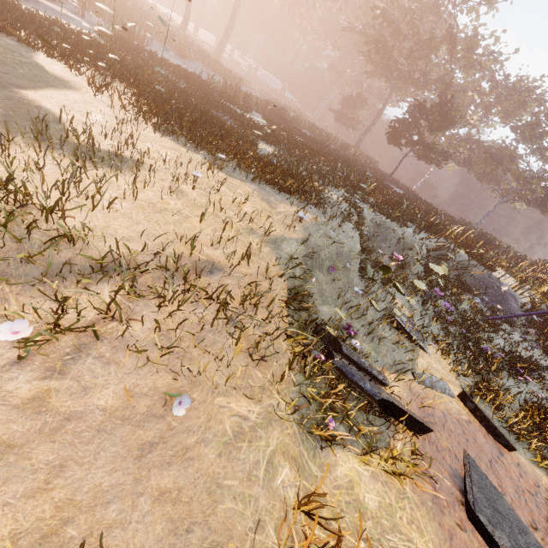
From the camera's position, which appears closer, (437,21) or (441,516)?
(441,516)

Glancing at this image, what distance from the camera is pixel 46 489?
6.70 feet

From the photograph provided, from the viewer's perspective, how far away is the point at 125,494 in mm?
2193

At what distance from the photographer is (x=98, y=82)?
7715mm

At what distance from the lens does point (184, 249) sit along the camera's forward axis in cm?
403

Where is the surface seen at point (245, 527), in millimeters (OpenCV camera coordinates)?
(-240, 2128, 2297)

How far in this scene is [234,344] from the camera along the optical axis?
3451 millimetres

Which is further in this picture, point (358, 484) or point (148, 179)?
point (148, 179)

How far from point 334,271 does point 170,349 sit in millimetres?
4773

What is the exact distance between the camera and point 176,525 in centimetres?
212

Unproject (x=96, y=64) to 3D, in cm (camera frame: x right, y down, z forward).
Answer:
(-556, -655, 858)

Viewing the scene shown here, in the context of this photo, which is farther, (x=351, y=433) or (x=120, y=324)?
(x=351, y=433)

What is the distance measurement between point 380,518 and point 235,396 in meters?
2.23

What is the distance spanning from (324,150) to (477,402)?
19195mm

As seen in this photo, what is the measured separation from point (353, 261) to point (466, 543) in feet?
17.7

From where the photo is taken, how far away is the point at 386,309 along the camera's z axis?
23.1 feet

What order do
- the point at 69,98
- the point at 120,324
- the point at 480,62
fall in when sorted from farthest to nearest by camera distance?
1. the point at 480,62
2. the point at 69,98
3. the point at 120,324

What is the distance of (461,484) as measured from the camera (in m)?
4.12

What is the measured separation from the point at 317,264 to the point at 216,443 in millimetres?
4553

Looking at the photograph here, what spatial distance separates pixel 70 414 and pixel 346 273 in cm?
618

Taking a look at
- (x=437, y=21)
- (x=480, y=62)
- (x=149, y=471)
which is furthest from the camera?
(x=437, y=21)

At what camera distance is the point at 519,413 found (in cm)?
627

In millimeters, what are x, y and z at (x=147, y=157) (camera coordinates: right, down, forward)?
(-2670, -2471, 5793)
